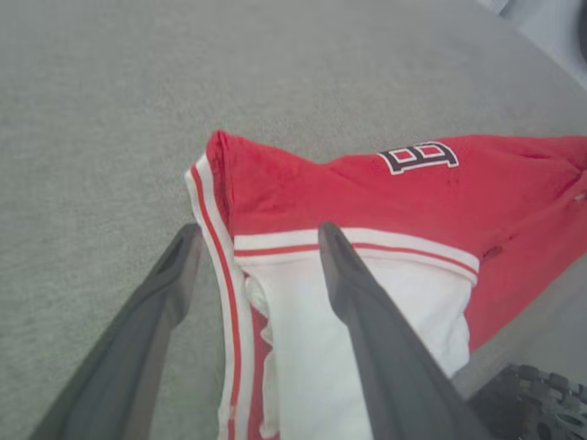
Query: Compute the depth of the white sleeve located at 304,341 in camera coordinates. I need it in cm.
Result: 15.7
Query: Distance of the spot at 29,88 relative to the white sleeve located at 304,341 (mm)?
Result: 252
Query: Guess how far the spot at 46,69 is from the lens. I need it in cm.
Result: 20.4
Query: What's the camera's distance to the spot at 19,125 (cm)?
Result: 17.7
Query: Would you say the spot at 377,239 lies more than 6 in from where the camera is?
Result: yes
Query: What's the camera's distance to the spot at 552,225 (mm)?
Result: 267
